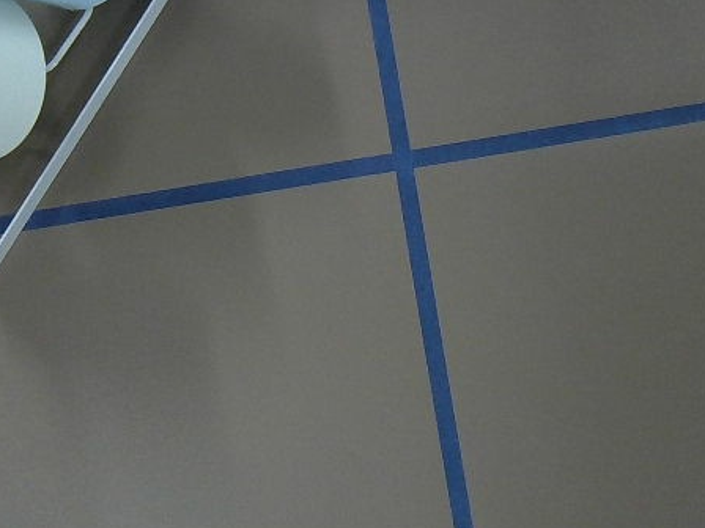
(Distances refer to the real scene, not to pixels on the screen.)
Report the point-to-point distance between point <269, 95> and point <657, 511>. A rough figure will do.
about 301 millimeters
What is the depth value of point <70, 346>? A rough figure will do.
about 395 millimeters
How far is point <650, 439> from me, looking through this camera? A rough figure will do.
about 393 millimeters
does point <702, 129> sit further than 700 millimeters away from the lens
nope
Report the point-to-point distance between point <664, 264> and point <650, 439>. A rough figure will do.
about 92 millimeters
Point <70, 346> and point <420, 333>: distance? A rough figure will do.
about 189 millimeters
